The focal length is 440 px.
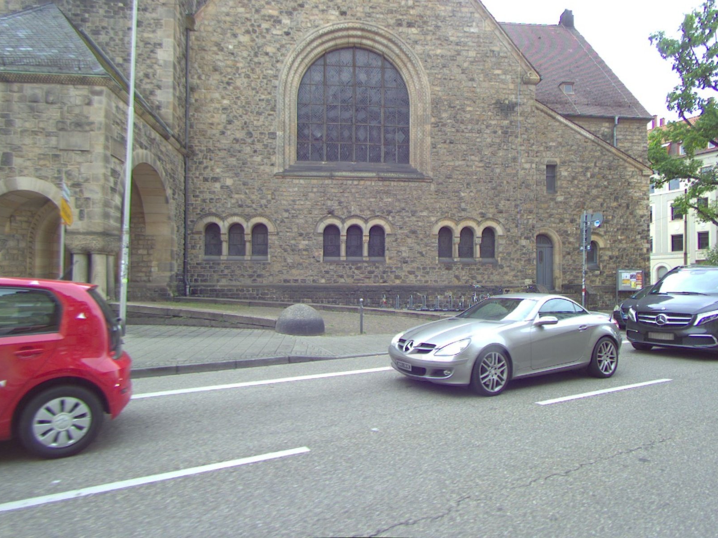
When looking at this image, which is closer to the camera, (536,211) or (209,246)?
(209,246)

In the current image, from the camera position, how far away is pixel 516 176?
20903 millimetres

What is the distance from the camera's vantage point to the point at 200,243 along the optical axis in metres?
19.8

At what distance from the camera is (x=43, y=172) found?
12.3 metres

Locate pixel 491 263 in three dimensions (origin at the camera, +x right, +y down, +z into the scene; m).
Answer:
(6.23, -0.22, 20.66)

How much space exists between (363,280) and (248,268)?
5.17 meters

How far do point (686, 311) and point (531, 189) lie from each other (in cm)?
1305

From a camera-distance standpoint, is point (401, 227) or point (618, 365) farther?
point (401, 227)

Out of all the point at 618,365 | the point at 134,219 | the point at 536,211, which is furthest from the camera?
the point at 536,211

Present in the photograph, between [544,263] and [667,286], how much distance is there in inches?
527

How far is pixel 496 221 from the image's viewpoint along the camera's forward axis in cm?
2068

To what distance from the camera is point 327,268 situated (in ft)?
65.7

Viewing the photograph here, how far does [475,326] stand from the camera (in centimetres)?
585

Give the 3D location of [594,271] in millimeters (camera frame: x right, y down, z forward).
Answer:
(11930, 113, 22214)

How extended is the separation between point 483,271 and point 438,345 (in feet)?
51.1

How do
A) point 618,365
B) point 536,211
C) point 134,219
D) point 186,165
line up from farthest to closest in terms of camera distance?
1. point 536,211
2. point 186,165
3. point 134,219
4. point 618,365

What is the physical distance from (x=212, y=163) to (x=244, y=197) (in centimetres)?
200

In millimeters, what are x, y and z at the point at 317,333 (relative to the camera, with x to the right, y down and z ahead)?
(-1022, 1506, 10722)

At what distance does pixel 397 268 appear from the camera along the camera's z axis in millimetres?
20223

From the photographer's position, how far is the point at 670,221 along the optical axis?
52853mm

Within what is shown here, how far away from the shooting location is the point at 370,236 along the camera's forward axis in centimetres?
2063

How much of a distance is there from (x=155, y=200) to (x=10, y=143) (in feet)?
18.2
